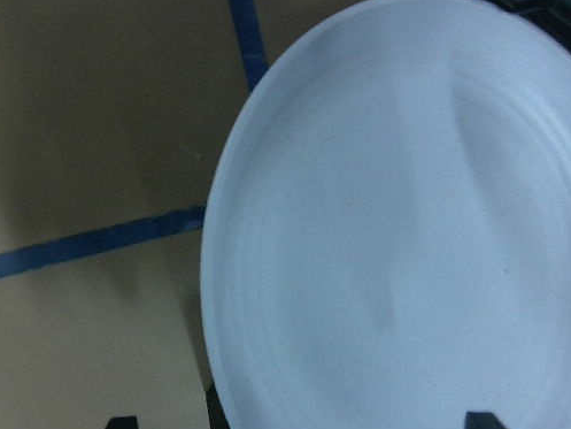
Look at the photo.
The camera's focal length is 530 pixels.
Prompt: What's the depth to pixel 254,265?
a. 38.4 cm
b. 19.9 cm
c. 10.3 cm
d. 5.4 cm
Response: b. 19.9 cm

Prompt: How far is pixel 30,68 from where the picture was taken?
a. 36.9 cm
b. 5.0 cm
c. 19.0 cm
d. 9.8 cm
Response: c. 19.0 cm

Prompt: how far away is pixel 225,132 from the camera in this shot
a. 12.7 cm
b. 7.9 cm
c. 20.6 cm
Response: c. 20.6 cm

Prompt: So how far away from us is pixel 460,61 in this picture?
a. 31.7 cm
b. 47.4 cm
c. 70.9 cm
d. 21.2 cm
Response: d. 21.2 cm

Prompt: Where along the depth axis is pixel 76,238, counting from the camera?
a. 10.6 cm
b. 19.9 cm
c. 5.6 cm
Response: b. 19.9 cm

Prompt: Please tell me the depth of pixel 439,50 as seen from the camera.
a. 9.9 cm
b. 20.9 cm
c. 44.2 cm
d. 93.7 cm
Response: b. 20.9 cm

